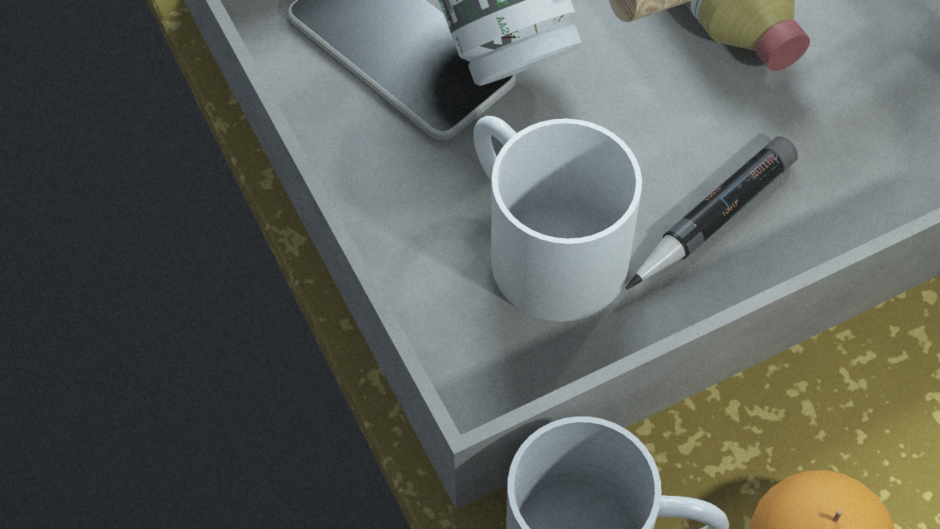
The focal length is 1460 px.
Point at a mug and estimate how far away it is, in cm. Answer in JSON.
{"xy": [559, 201], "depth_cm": 85.9}
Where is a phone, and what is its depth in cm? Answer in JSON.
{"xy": [402, 58], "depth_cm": 91.2}
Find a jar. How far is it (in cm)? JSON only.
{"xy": [510, 34], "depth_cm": 83.6}
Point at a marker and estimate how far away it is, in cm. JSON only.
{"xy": [719, 207], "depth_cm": 84.2}
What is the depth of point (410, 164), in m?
0.882
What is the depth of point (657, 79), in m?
0.912
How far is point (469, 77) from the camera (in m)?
0.904
